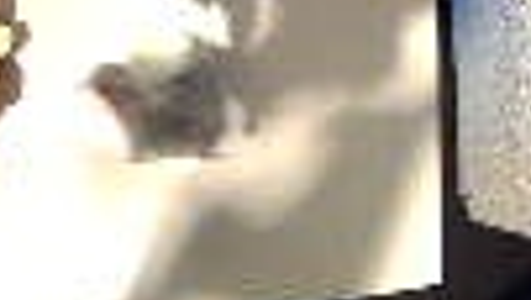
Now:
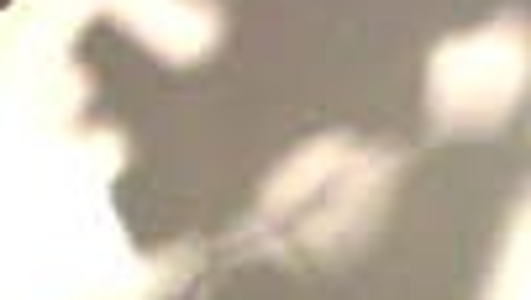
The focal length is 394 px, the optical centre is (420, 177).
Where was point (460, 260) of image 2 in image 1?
[341, 215]
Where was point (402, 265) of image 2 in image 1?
[297, 226]
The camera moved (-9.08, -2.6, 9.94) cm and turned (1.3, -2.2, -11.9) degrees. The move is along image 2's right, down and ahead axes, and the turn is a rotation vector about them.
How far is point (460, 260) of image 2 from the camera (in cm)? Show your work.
Same point in image 1: (341, 215)
Lens distortion: small
With the camera's turn undone = (341, 215) rotated by (-1.3, 2.2, 11.9) degrees = (349, 208)
Shift in x = 349 - 460 = -111 px
Pixels from centre = 349 - 420 = -71 px
Depth = (focal length × move right - pixels from centre × move ahead) / shift = (394 × (-9.08) - (-71) × 9.94) / (-111) = (-3577.52 - (-705.74)) / (-111) = -2871.78 / (-111) = 25.9 cm
